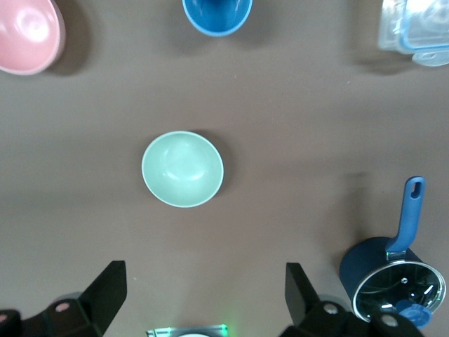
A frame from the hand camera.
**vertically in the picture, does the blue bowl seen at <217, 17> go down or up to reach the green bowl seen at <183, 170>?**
down

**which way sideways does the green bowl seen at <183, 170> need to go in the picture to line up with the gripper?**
right

